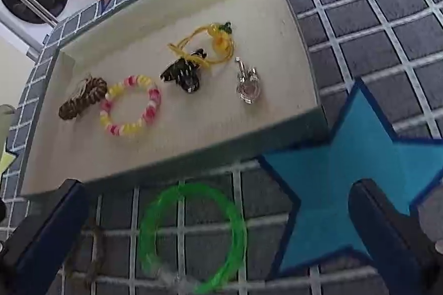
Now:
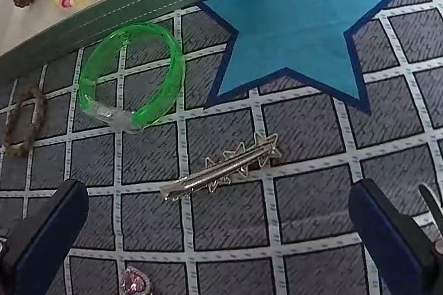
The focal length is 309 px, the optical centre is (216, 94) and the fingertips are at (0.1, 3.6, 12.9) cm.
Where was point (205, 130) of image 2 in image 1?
out of view
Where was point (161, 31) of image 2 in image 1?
[220, 196]
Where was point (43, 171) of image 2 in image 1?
out of view
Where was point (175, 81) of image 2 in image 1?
[236, 257]
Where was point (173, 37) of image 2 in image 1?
[234, 201]
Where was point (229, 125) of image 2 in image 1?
out of view
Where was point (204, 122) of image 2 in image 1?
out of view
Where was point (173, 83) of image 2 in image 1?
[235, 258]
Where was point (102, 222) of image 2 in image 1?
out of view
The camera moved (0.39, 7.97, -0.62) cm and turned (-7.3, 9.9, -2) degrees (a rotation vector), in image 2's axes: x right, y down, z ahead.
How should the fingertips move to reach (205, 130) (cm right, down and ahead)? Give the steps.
Match in image 1: out of view, so can't triangulate
Depth by eye ≈ 16.6 cm
Right of the camera = (x − centre x) × depth / focal length = (205 − 216) × 16.6 / 309 = -0.6 cm
Down from the camera = (y − centre y) × depth / focal length = (130 − 94) × 16.6 / 309 = 1.9 cm
Offset = (right, down, depth) − fingertips = (-0.6, 1.9, 16.6) − (0.1, 3.6, 12.9) = (-0.7, -1.7, 3.7) cm
Between the fingers? no
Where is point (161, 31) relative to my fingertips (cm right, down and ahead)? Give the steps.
Match in image 1: (220, 196)
Lens distortion: small
Without the rotation = (220, 196) rotated by (7.3, -9.9, 2) degrees = (164, 154)
Parallax in y = 154 − 31 = 123 px
Pixels from centre = 154 − 94 = 60 px
Depth = (focal length × move down − pixels from centre × move ahead) / parallax = (309 × 7.97 − 60 × (-0.62)) / 123 = (2462.73 − (-37.2)) / 123 = 2499.93 / 123 = 20.3 cm
Right of the camera = (x − centre x) × depth / focal length = (161 − 216) × 20.3 / 309 = -3.6 cm
Down from the camera = (y − centre y) × depth / focal length = (31 − 94) × 20.3 / 309 = -4.1 cm
Offset = (right, down, depth) − fingertips = (-3.6, -4.1, 20.3) − (0.1, 3.6, 12.9) = (-3.7, -7.7, 7.4) cm
Between the fingers? no
